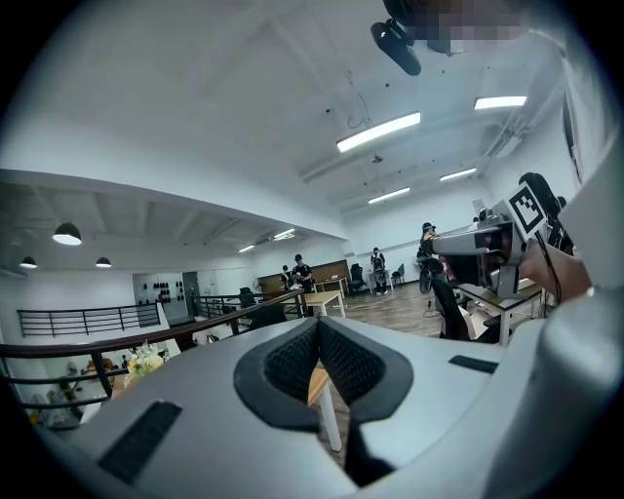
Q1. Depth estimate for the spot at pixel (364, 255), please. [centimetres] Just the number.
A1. 582

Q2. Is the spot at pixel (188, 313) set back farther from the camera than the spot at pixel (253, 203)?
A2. Yes

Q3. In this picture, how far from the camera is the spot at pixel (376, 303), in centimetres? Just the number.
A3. 402

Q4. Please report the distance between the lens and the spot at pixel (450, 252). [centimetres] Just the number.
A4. 16

